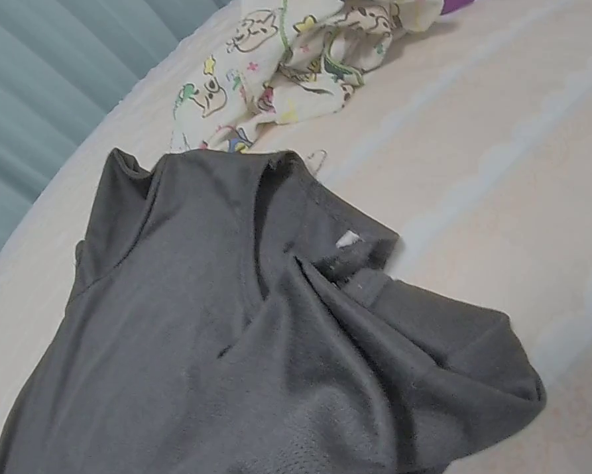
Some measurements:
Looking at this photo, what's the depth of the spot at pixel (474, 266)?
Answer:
13.3 cm
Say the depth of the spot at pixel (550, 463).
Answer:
7.3 cm
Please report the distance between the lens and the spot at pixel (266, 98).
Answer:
28.3 cm
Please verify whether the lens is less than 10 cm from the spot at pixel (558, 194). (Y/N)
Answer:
N
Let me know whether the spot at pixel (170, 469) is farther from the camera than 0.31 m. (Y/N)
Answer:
N
